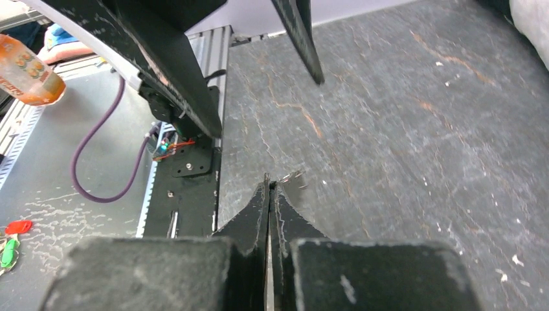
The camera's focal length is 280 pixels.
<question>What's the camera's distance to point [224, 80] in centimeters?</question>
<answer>57 cm.</answer>
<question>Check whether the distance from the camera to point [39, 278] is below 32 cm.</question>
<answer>Nope.</answer>
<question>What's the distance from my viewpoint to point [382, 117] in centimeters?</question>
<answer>43 cm.</answer>
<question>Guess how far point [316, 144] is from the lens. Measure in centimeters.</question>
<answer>44 cm.</answer>
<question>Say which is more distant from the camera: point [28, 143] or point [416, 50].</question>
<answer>Point [28, 143].</answer>
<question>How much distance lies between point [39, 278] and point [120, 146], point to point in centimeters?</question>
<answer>24 cm.</answer>
